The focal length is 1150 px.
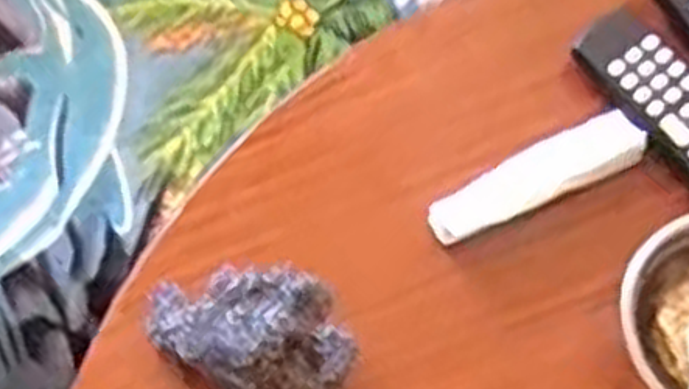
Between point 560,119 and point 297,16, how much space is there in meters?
0.366

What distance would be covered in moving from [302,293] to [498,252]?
0.415 feet

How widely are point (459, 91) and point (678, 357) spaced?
0.646ft

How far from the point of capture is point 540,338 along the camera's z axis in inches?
25.44

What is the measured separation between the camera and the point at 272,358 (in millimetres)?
590

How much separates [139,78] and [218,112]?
75 millimetres

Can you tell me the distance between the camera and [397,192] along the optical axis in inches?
26.40

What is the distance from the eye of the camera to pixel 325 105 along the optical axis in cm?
68.2

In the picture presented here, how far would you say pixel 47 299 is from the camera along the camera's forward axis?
91.1cm

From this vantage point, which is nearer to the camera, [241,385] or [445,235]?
[241,385]

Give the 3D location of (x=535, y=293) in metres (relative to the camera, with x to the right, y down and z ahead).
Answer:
(0.107, 0.055, 0.654)

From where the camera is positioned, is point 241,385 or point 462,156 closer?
point 241,385

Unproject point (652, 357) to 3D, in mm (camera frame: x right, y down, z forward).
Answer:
(167, 89, 639)

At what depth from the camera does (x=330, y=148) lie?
0.672m

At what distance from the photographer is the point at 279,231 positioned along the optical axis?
65.2 centimetres

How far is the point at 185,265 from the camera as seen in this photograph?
0.637 metres

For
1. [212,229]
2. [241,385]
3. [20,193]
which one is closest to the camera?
[241,385]

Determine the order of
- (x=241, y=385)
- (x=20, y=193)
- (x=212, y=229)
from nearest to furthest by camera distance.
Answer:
(x=241, y=385) < (x=212, y=229) < (x=20, y=193)

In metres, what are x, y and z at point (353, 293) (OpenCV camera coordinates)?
(0.005, 0.055, 0.643)

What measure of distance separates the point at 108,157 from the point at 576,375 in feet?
1.483

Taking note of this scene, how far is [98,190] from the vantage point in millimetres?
925
